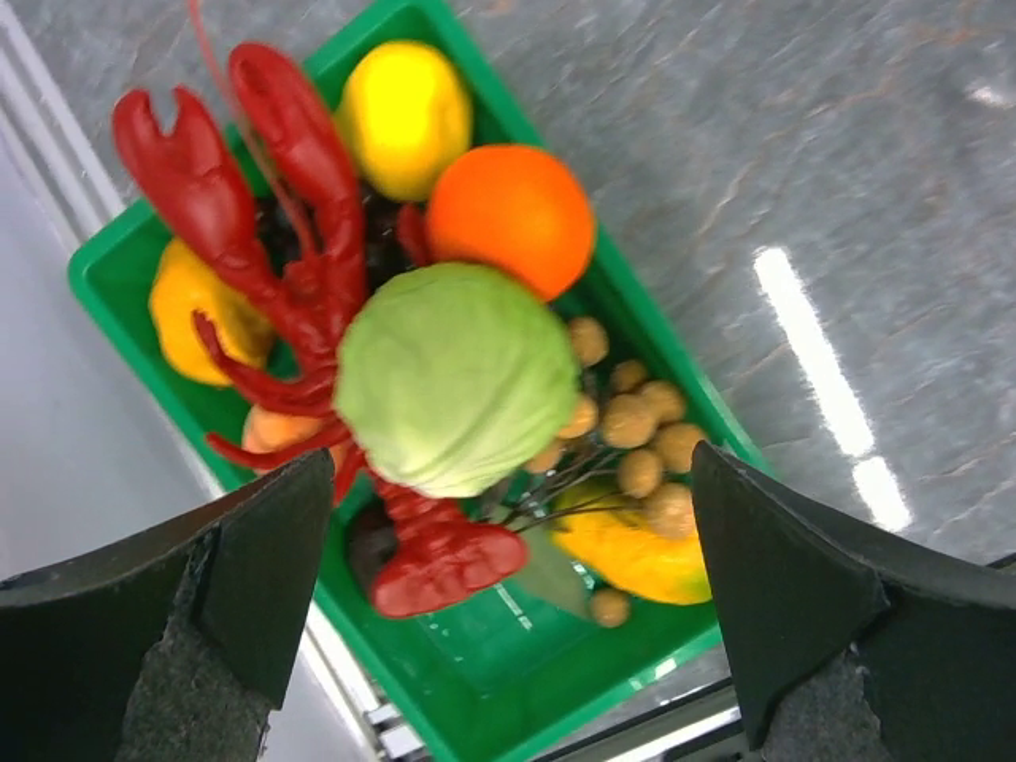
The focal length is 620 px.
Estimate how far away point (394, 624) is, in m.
0.381
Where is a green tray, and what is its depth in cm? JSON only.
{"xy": [496, 675], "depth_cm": 41.0}
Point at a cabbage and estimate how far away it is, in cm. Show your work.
Position in the image: (456, 384)
Edges: (369, 462), (534, 297)
Size in pixels = √((534 - 369)² + (462 - 297)²) = 233 px
True size ≈ 9.5 cm
Depth = focal length · true size / size in pixels = 620 · 9.5 / 233 = 25.3 cm
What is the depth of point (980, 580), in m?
0.072
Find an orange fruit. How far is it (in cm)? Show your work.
Position in the image: (510, 210)
Edges: (435, 184), (593, 243)
Size in pixels = √((593 - 435)² + (243 - 184)²) = 169 px
True size ≈ 7.5 cm
Depth = focal length · true size / size in pixels = 620 · 7.5 / 169 = 27.5 cm
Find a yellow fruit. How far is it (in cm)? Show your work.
Position in the image: (404, 118)
Edges: (358, 164), (454, 68)
Size in pixels = √((454 - 358)² + (164 - 68)²) = 136 px
True size ≈ 6.9 cm
Depth = focal length · true size / size in pixels = 620 · 6.9 / 136 = 31.5 cm
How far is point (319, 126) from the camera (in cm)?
29.1
